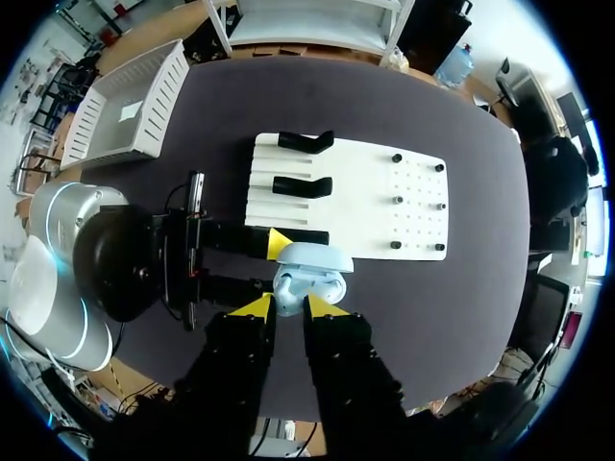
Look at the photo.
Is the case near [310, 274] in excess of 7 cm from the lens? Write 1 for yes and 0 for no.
1
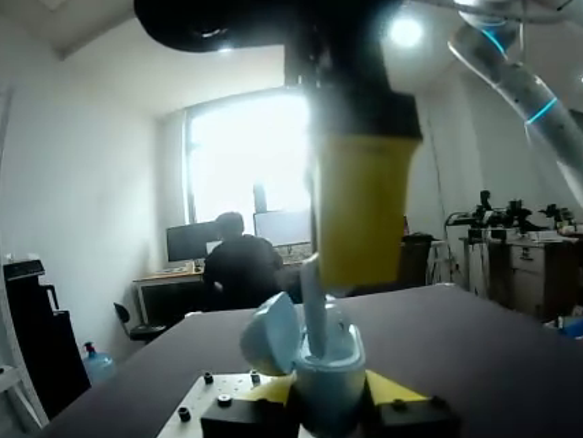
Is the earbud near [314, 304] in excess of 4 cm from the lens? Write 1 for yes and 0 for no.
1
